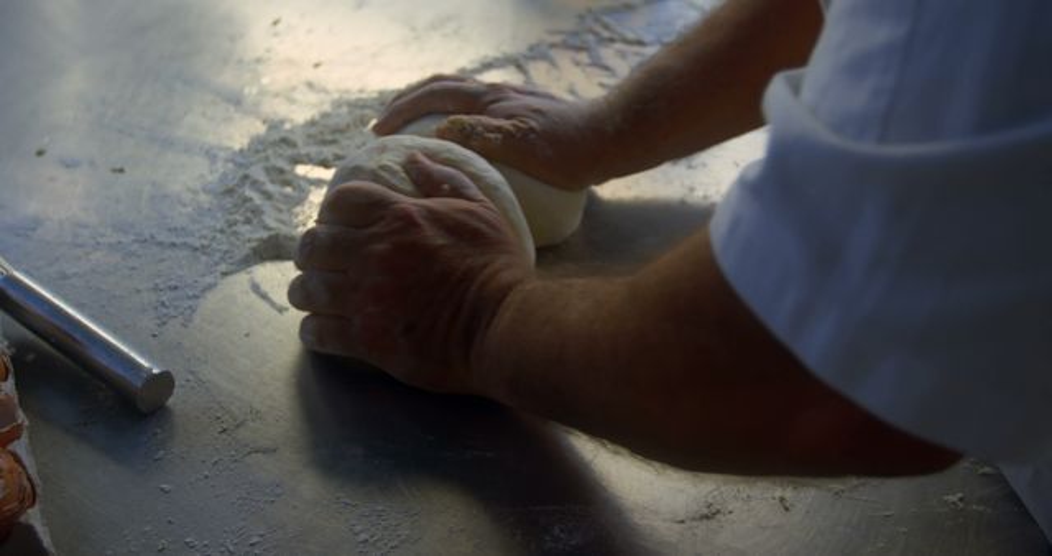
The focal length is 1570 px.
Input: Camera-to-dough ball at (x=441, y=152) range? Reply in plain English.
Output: The dough ball at (x=441, y=152) sits 92.9 centimeters from the camera.
